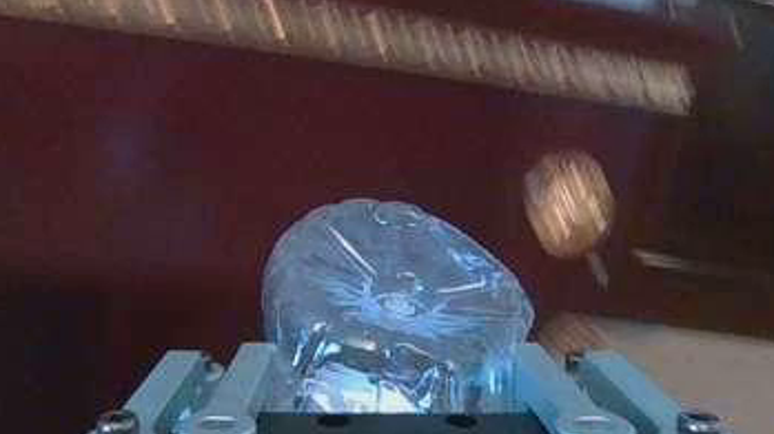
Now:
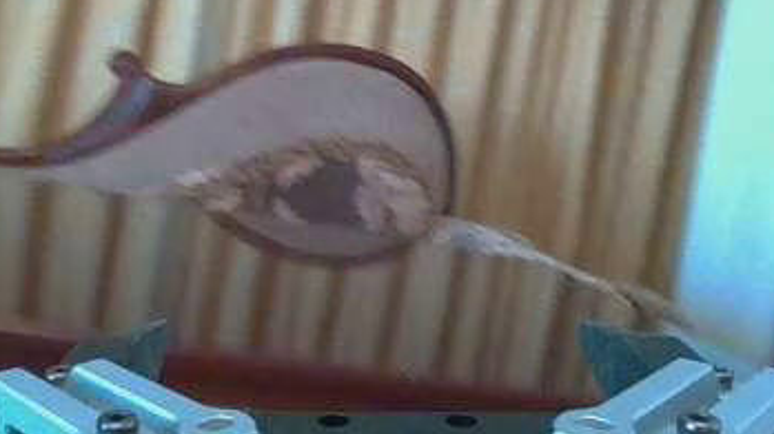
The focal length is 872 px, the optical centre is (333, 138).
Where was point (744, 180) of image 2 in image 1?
out of view
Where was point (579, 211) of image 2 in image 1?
out of view
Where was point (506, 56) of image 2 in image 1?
out of view
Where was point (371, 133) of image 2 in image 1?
out of view
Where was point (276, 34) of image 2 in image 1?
out of view
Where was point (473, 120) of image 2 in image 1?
out of view
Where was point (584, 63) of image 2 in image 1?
out of view
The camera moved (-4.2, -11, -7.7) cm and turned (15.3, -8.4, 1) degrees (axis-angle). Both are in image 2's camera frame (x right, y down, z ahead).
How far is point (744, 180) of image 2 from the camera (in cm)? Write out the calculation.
In image 1: out of view, so can't triangulate
Estimated depth ≈ 215.0 cm
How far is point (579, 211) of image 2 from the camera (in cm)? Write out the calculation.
In image 1: out of view, so can't triangulate
Estimated depth ≈ 267.7 cm
